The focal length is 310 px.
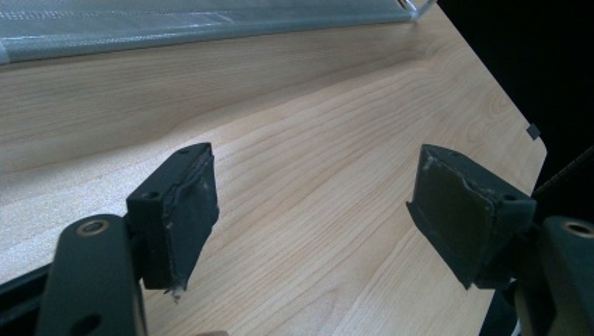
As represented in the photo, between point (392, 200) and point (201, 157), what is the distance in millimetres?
179

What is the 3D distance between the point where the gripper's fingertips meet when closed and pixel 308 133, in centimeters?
11.4

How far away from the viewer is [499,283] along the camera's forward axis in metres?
0.077

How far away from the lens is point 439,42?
1.453 ft

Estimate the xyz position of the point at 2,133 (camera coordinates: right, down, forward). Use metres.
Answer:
(-0.123, -0.014, 0.125)

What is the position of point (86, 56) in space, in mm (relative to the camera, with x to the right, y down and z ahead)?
(-111, -59, 158)

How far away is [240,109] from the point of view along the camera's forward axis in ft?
0.644

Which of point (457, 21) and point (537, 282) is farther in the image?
point (457, 21)

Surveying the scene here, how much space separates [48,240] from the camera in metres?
0.118

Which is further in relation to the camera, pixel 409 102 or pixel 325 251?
pixel 409 102

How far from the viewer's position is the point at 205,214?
3.78 inches

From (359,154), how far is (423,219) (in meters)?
0.140

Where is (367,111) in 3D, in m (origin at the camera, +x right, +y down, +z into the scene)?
(0.063, -0.051, 0.271)

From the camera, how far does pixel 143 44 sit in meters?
0.177

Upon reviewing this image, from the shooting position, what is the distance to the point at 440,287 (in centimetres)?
22.2

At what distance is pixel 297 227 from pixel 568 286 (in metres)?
0.136

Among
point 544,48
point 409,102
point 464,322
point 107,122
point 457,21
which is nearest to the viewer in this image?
point 107,122

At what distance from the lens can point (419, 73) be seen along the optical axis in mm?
362

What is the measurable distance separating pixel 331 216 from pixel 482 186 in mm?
127

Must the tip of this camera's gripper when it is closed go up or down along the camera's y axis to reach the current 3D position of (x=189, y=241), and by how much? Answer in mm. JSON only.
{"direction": "down", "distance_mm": 25}

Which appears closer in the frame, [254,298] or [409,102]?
[254,298]

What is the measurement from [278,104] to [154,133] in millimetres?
88

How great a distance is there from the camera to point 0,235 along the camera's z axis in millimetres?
112

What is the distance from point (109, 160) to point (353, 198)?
0.149 meters

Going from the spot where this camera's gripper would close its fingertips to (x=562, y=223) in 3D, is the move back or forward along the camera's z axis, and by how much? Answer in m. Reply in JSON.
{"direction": "back", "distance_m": 0.041}

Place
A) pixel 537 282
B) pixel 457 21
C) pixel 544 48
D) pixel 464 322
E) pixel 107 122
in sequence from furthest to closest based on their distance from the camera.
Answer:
pixel 457 21 → pixel 544 48 → pixel 464 322 → pixel 107 122 → pixel 537 282

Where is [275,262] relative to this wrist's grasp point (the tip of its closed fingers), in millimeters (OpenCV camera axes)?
(-17, 55, 56)
